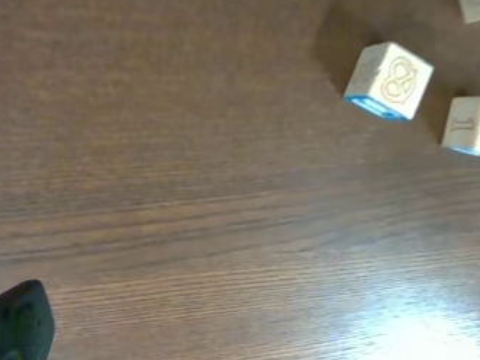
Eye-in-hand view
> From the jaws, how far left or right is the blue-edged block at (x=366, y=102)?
Right 0.044 meters
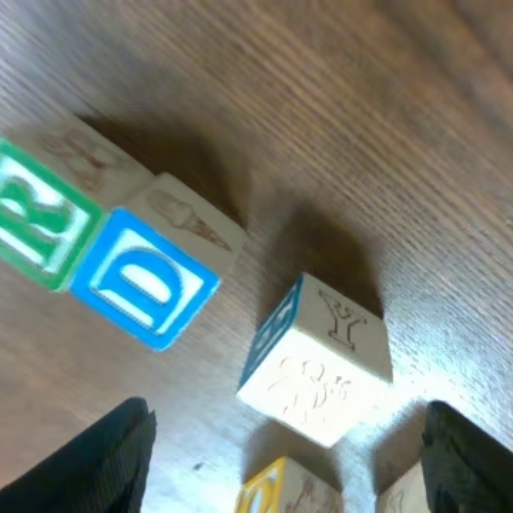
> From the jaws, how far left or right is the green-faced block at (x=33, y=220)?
Left 0.059 meters
